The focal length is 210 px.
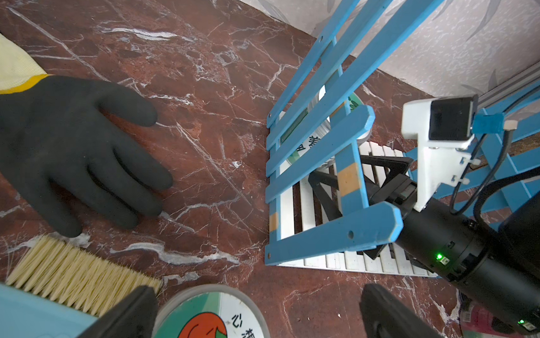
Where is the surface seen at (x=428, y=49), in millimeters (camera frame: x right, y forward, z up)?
(420, 603, 295)

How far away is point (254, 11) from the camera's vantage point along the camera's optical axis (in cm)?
45.4

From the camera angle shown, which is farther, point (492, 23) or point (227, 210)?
point (492, 23)

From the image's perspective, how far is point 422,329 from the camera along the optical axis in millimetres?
67

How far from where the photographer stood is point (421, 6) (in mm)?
132

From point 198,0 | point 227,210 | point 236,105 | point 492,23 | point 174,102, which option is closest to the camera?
point 227,210

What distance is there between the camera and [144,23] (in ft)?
1.04

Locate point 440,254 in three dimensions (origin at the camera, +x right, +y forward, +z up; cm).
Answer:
(14.9, 19.6, -7.0)

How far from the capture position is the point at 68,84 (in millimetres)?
214

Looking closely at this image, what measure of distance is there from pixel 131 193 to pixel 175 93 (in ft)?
0.49

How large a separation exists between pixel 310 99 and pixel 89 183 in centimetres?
22.7

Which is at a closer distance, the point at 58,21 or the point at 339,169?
the point at 339,169

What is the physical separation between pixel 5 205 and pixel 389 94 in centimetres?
68.5

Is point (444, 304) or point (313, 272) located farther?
point (444, 304)

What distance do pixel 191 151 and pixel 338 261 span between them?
22.7 centimetres

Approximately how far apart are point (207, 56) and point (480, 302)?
41.9 cm

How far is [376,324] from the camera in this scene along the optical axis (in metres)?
0.09

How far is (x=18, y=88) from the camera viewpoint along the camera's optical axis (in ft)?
0.66

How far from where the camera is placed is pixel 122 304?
2.92 inches

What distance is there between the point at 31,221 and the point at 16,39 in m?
0.20

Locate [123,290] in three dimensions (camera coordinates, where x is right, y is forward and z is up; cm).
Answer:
(-12.7, 17.6, -9.9)

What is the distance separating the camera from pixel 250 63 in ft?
1.25

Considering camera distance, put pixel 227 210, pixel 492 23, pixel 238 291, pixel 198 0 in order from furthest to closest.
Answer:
pixel 492 23 > pixel 198 0 > pixel 227 210 > pixel 238 291
